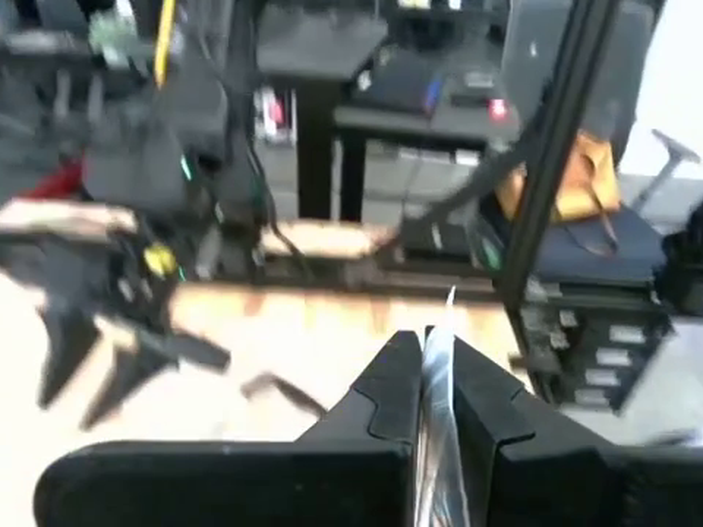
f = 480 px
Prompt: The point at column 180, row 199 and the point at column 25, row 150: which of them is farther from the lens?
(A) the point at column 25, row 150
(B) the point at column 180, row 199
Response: A

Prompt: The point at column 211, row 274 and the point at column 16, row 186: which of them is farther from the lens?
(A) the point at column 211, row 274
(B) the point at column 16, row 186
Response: B

